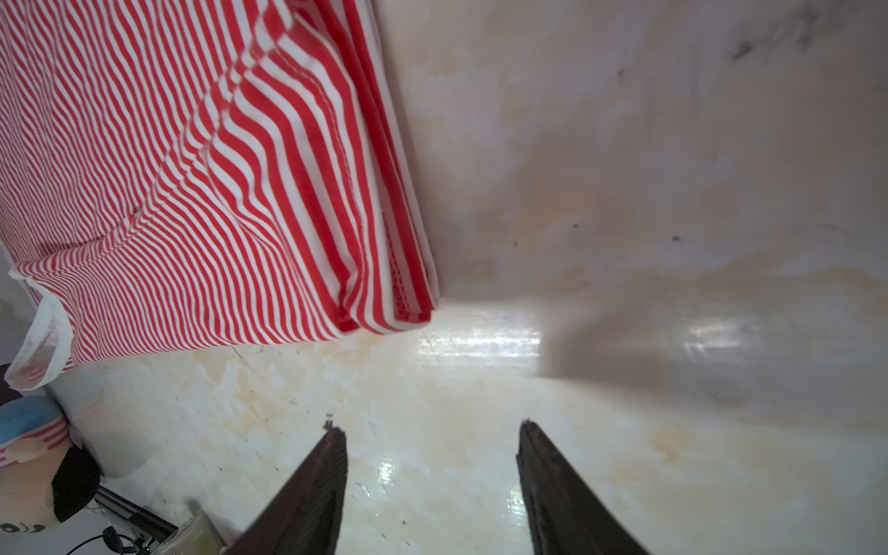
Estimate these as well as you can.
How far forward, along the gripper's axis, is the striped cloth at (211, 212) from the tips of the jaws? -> Estimated 9.3 centimetres.
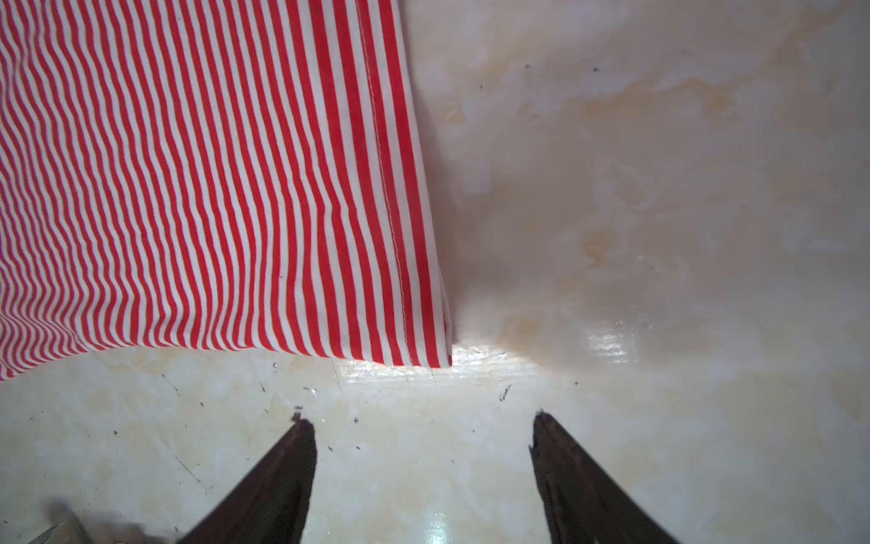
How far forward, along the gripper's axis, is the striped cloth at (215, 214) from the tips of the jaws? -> Estimated 9.6 centimetres.
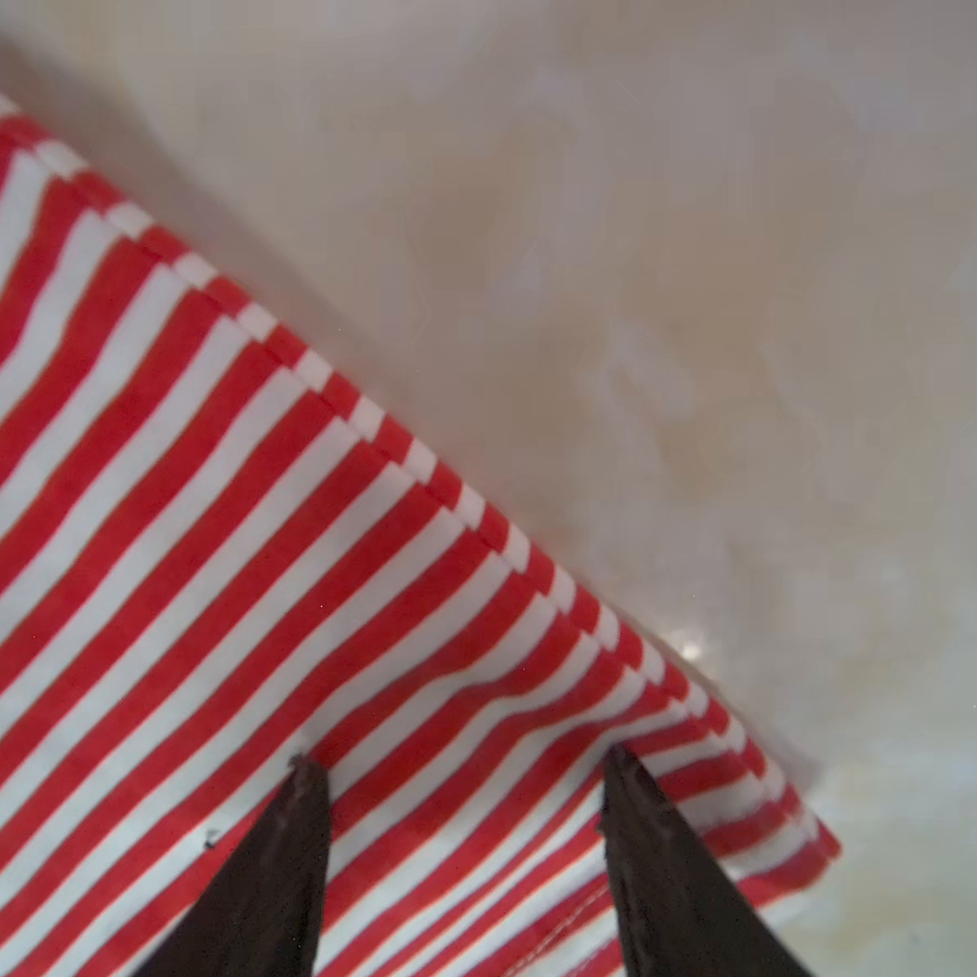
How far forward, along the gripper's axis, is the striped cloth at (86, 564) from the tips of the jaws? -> Estimated 0.8 centimetres.
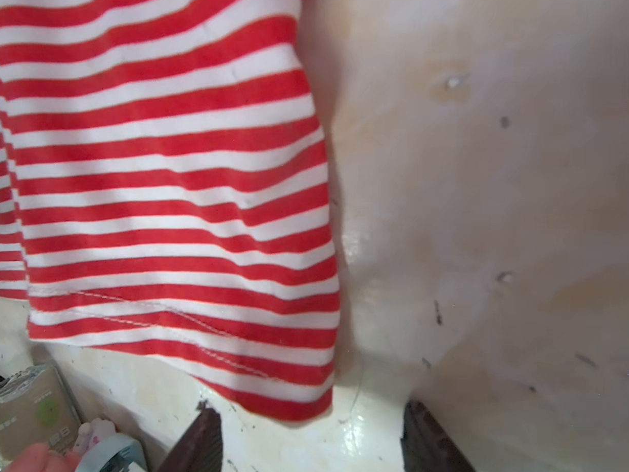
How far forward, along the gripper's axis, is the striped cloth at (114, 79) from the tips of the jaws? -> Estimated 4.4 centimetres.
